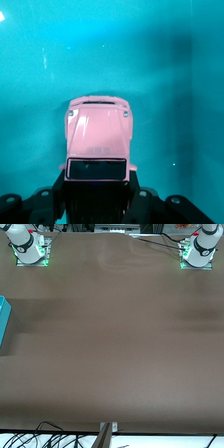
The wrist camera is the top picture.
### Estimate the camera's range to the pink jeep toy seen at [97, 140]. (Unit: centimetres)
Its depth is about 13.7 centimetres.

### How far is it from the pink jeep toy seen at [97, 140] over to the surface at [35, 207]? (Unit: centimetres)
approx 5.8 centimetres

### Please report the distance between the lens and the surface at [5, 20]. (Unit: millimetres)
Roughly 126 millimetres.

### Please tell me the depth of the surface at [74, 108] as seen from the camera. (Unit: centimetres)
About 13.9 centimetres.

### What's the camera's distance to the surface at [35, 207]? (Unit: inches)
Depth: 4.1 inches.

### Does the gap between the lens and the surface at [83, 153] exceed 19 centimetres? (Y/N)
N.

